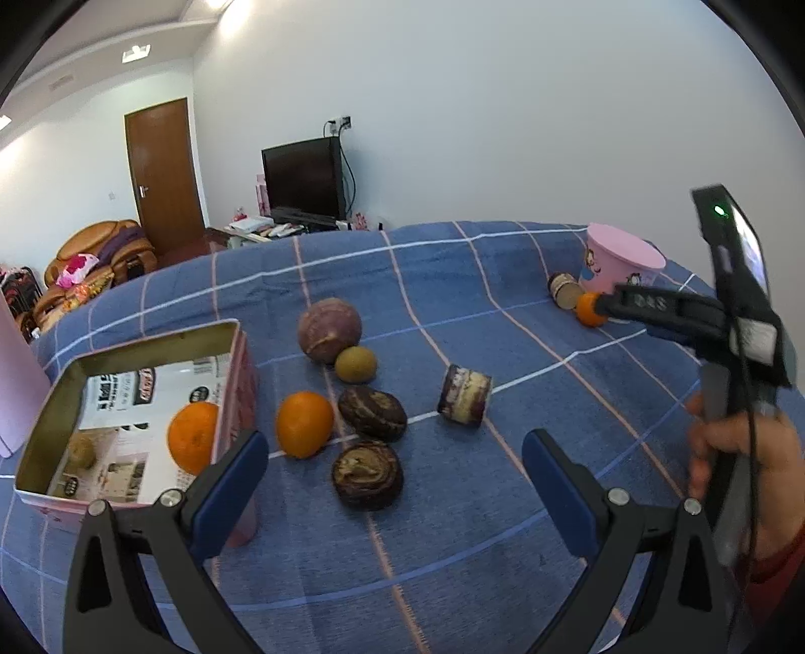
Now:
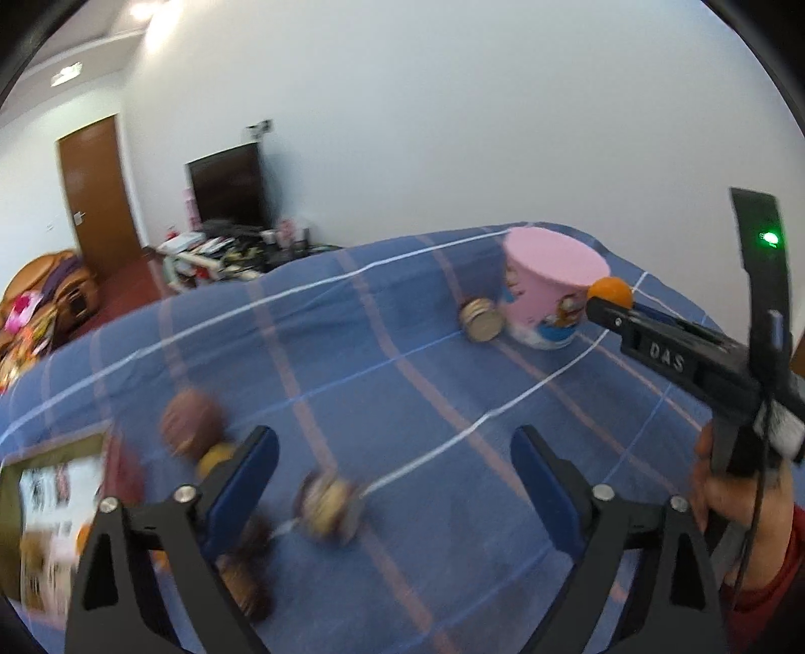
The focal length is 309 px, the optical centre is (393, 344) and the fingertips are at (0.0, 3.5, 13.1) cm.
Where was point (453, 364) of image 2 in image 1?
[547, 319]
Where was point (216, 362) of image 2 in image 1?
[344, 290]
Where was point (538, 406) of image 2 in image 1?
[612, 355]
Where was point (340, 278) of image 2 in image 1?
[456, 241]
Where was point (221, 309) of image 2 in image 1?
[352, 249]
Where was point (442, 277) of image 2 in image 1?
[536, 254]
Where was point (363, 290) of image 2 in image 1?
[475, 253]
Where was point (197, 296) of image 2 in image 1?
[331, 236]
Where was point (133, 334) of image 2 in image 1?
[261, 258]
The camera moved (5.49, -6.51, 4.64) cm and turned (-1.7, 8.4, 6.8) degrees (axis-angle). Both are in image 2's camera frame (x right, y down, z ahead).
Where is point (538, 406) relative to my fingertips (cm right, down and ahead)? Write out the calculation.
Match in image 1: (612, 355)
Lens distortion: too large to triangulate
Depth ~ 21.2 cm
Right of the camera ~ 10.9 cm
Down from the camera ~ 4.7 cm
Offset = (right, down, depth) - fingertips = (10.9, 4.7, 21.2) - (0.0, 3.5, 13.1) = (10.9, 1.2, 8.1) cm
Between the fingers? no
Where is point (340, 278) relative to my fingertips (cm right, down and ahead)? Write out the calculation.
Match in image 1: (456, 241)
Lens distortion: too large to triangulate
Depth ~ 26.6 cm
Right of the camera ~ -4.7 cm
Down from the camera ~ -5.8 cm
Offset = (right, down, depth) - fingertips = (-4.7, -5.8, 26.6) - (0.0, 3.5, 13.1) = (-4.7, -9.3, 13.5) cm
Between the fingers? no
